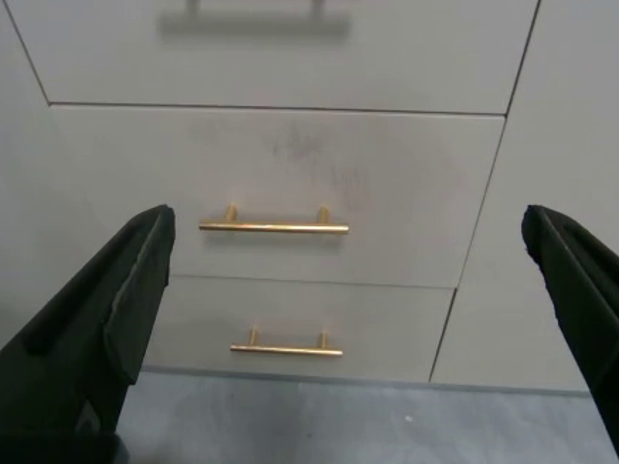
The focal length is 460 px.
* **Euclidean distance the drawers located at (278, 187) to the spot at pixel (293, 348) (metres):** 0.289
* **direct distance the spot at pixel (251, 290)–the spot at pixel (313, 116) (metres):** 0.268
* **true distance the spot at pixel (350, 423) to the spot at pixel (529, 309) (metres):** 0.345
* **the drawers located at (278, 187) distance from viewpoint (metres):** 0.470
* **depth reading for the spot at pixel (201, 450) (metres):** 0.749
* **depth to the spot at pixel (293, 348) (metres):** 0.666
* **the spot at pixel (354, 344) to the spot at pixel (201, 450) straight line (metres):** 0.311
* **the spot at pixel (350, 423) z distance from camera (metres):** 0.761
